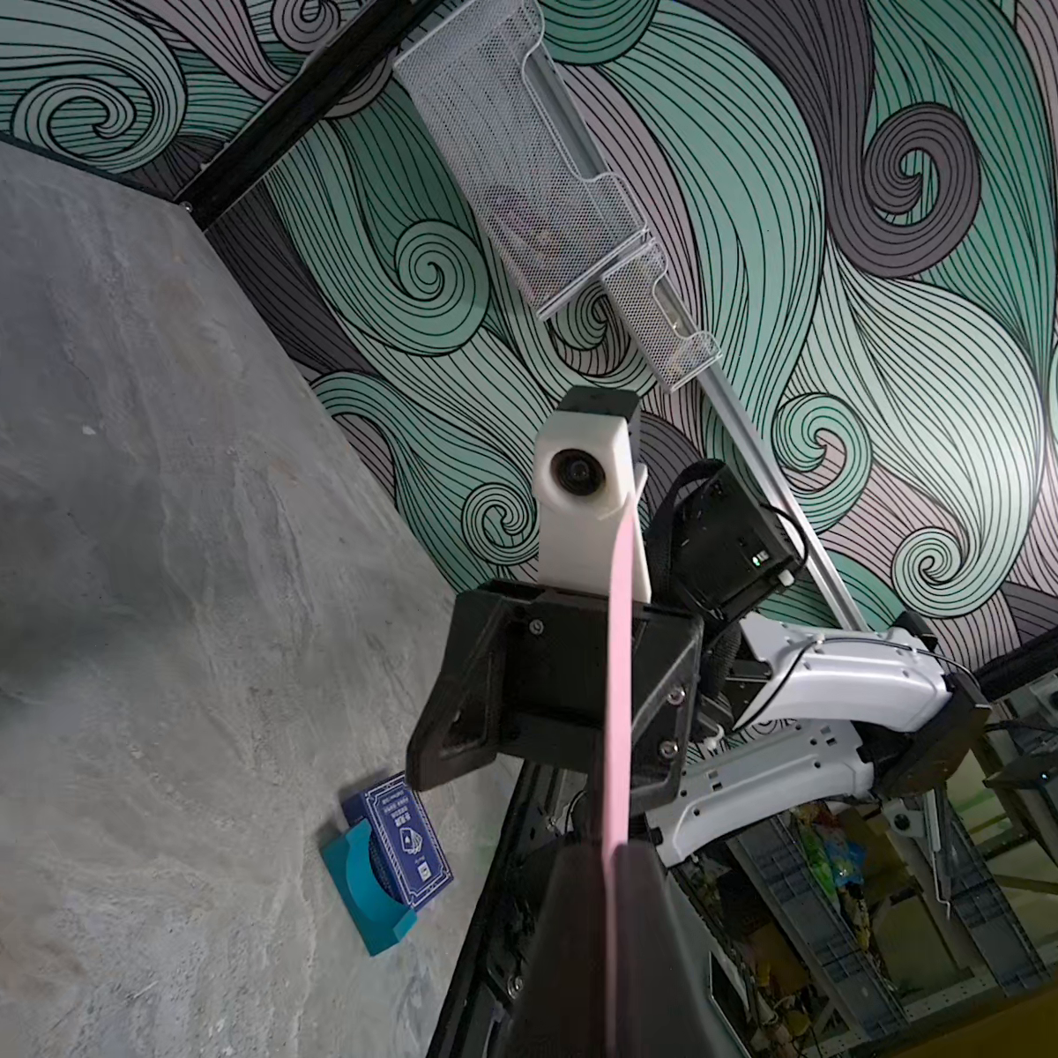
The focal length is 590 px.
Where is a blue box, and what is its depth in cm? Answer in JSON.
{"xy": [407, 861], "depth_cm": 44.1}
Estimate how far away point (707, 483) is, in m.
0.325
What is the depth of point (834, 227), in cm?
69.7
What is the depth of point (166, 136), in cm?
63.0
